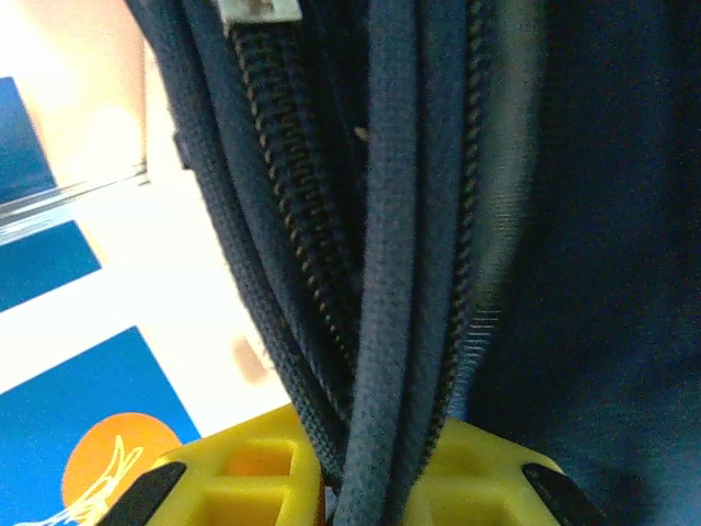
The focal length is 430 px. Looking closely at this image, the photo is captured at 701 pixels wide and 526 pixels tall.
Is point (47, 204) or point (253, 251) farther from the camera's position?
point (47, 204)

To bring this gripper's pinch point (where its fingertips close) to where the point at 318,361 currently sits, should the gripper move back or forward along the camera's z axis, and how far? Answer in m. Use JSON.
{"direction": "back", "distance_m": 0.036}

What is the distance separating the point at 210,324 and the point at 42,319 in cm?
24.9

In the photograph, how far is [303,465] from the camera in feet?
0.209

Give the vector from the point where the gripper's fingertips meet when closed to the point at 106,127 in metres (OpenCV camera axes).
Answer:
(-0.352, -0.229, 0.527)

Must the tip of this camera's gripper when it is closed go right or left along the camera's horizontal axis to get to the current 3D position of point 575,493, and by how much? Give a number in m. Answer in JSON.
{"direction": "right", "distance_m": 0.029}

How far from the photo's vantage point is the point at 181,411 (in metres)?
0.680

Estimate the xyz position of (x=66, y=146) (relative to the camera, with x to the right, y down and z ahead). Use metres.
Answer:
(-0.403, -0.165, 0.609)

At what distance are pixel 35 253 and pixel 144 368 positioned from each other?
0.250m

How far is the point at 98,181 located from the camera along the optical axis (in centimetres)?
72.3

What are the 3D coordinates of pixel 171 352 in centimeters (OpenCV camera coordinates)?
(-28.9, 15.0, 70.3)

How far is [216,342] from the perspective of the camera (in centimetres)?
73.6

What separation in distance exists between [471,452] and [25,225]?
0.801m

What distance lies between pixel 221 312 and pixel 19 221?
34.1 cm

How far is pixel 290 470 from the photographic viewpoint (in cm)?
6.4

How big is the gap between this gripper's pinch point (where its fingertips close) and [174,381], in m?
0.678

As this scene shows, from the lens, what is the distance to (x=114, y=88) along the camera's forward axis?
56.2 centimetres

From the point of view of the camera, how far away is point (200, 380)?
0.706 meters

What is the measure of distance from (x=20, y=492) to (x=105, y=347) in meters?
0.208

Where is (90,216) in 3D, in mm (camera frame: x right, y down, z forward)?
(-437, -76, 726)

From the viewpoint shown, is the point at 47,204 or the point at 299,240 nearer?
the point at 299,240

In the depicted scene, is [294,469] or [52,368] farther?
[52,368]

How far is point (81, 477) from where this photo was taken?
0.601 m

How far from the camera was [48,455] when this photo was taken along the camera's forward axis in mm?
596
